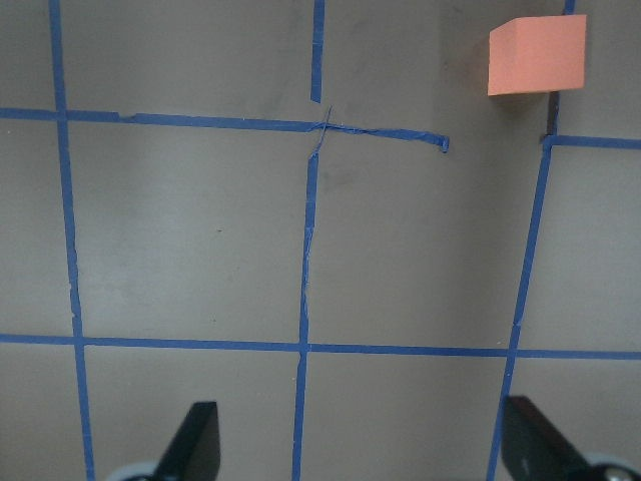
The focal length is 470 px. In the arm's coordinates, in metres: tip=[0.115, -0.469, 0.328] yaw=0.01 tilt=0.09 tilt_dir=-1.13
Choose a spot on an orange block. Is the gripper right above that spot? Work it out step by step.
Orange block: at (537, 52)
Spot straight below the gripper: (322, 235)
Error right in the picture: about 0.184 m
Error up in the picture: about 0.164 m
Picture right, in the arm's axes = (cos(yaw), sin(yaw)) = (cos(0.01), sin(0.01)) = (1.000, 0.010)
Picture up, in the arm's axes = (-sin(yaw), cos(yaw)) = (-0.010, 1.000)
Move = error right * picture right + error up * picture up = 0.184 * (1.000, 0.010) + 0.164 * (-0.010, 1.000) = (0.182, 0.166) m
New position = tip + move = (0.115, -0.469) + (0.182, 0.166) = (0.297, -0.303) m
Distance to move = sqrt(0.182^2 + 0.166^2) = 0.246 m
Lined up (within 0.02 m)? 0.246 >= 0.02, so no
